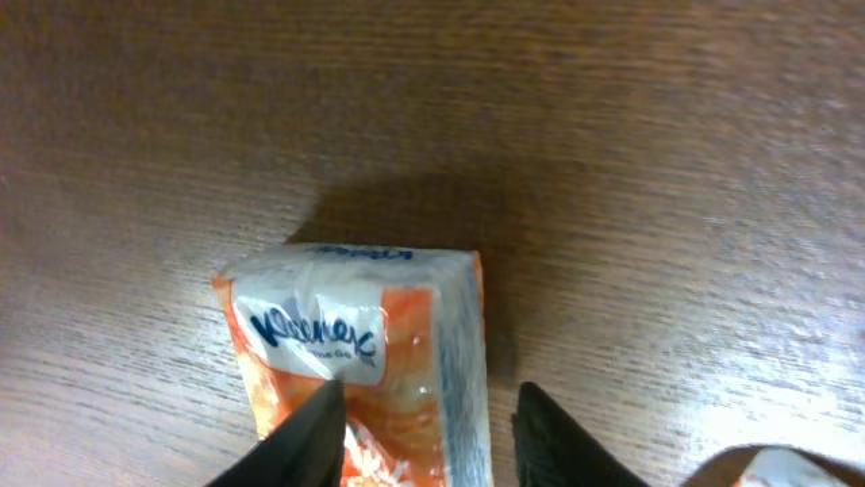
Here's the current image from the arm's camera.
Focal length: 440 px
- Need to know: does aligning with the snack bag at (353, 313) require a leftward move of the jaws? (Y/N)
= Y
